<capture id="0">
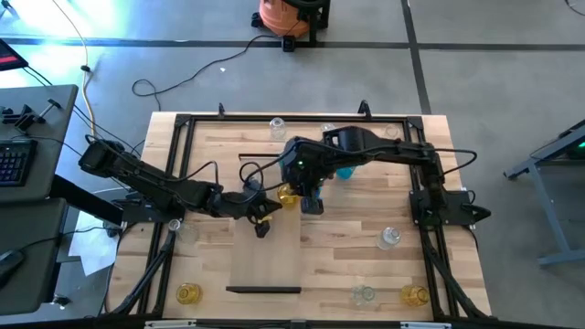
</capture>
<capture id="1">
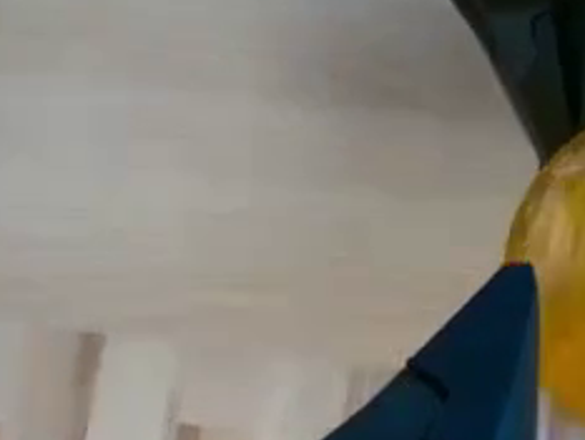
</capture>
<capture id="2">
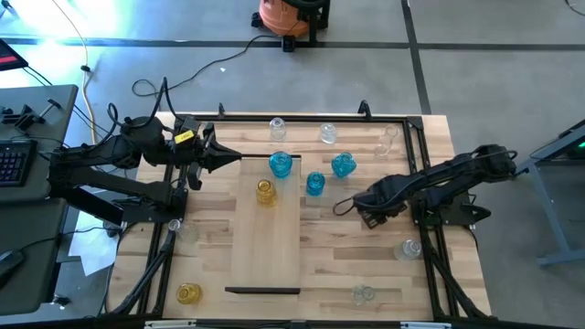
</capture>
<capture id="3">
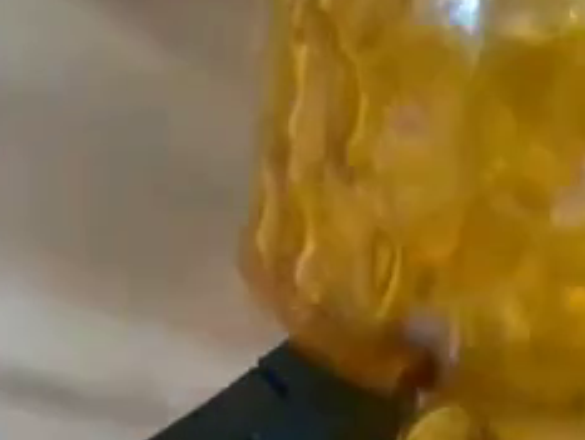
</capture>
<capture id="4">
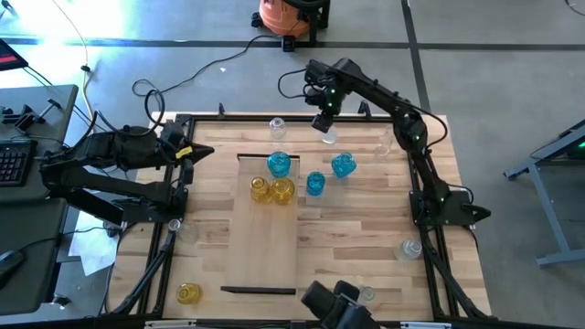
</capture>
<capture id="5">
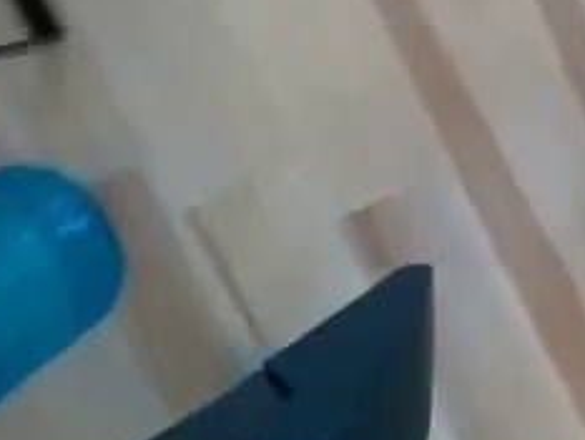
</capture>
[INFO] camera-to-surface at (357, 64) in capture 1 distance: 0.262 m
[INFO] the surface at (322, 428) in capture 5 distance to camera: 0.066 m
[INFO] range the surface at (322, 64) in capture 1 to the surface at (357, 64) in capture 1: 0.011 m
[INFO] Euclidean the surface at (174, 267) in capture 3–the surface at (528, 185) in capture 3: 0.082 m
